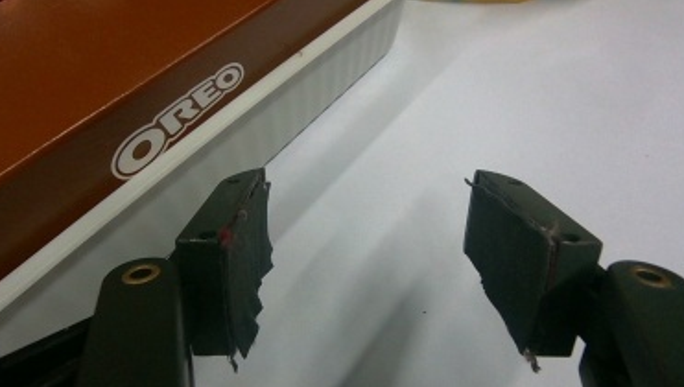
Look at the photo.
**Find the difference in distance from the camera, the spot at 384,117 versus the spot at 183,284.**
by 9.2 cm

**The brown Oreo box at 80,85 or the spot at 485,365: which one is farther away from the camera?**
The spot at 485,365, by depth.

**What distance is the spot at 233,94 from the camera at?**
Its depth is about 10.8 cm.

